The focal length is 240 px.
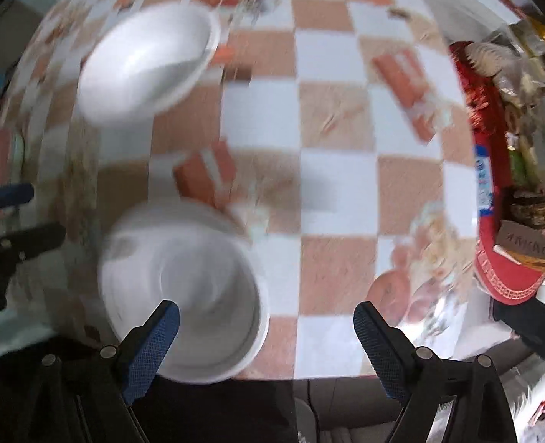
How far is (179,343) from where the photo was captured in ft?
0.509

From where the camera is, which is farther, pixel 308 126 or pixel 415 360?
pixel 308 126

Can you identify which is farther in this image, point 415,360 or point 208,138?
point 208,138

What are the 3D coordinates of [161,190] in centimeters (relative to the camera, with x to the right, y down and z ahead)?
(-9.0, -2.6, 17.6)

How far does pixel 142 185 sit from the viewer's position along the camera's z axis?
0.176 metres

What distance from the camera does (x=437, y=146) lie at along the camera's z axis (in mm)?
164

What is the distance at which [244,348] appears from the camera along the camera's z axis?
13.7 centimetres

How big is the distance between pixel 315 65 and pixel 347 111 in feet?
0.172

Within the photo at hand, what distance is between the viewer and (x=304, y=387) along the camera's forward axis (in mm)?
722

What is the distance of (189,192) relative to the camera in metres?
0.176

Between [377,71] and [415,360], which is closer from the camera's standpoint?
[415,360]

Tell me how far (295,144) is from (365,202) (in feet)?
0.227

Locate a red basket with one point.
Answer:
(489, 243)

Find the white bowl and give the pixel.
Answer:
(148,63)

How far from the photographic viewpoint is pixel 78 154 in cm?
17.7

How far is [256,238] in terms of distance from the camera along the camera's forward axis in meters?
0.175

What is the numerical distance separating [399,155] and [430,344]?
17.7cm

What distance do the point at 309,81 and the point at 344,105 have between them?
0.035m

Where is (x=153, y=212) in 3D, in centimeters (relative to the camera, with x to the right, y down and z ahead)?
(-7.6, -0.7, 13.8)
